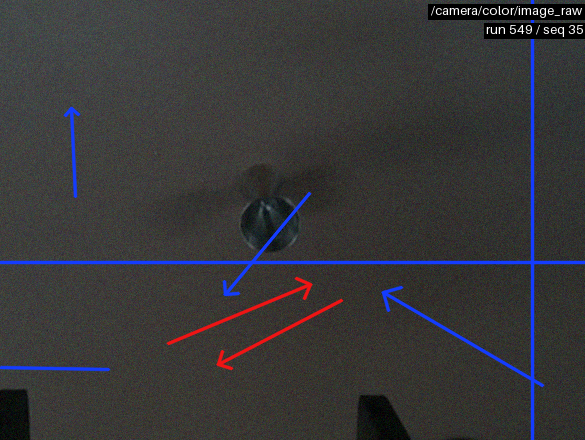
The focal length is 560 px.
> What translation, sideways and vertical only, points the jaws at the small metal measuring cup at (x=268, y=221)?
right by 4 cm, up by 3 cm
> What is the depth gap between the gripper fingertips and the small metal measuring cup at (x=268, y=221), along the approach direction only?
29 cm
